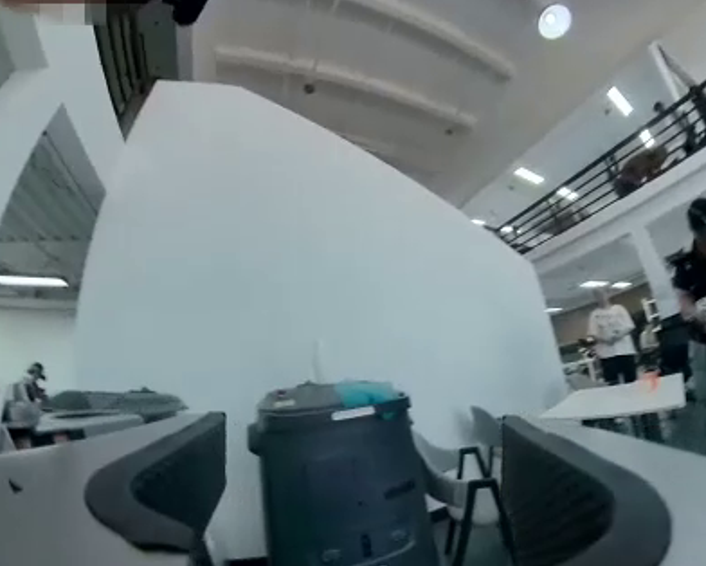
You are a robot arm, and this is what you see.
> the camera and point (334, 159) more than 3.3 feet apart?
yes
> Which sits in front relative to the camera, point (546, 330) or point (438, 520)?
point (438, 520)
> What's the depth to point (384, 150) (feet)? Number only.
17.9
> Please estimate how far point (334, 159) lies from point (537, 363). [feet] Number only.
8.6
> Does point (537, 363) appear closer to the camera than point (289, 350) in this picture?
no
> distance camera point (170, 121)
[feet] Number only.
5.7
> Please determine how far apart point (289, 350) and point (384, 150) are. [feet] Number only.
17.2
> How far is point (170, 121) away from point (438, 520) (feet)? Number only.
11.4
